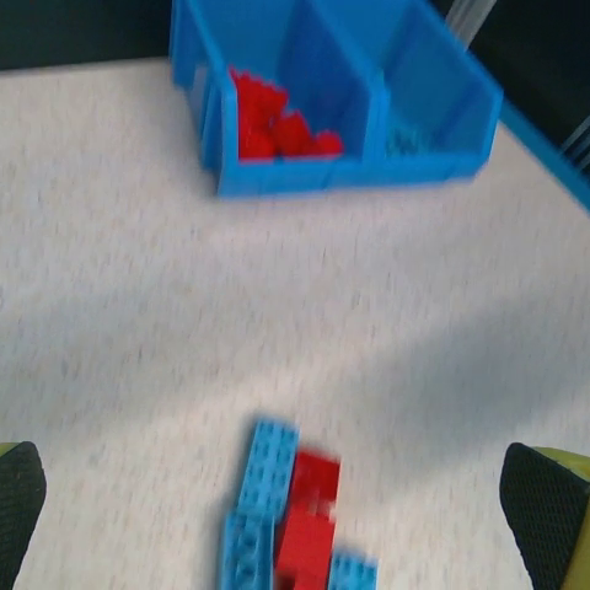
With the gripper at the image centre, which of its sides is more likely to bump the blue plastic bin @ (386, 91), left or right? right
Which side of the photo is the blue plastic bin @ (386, 91) on, left or right? right
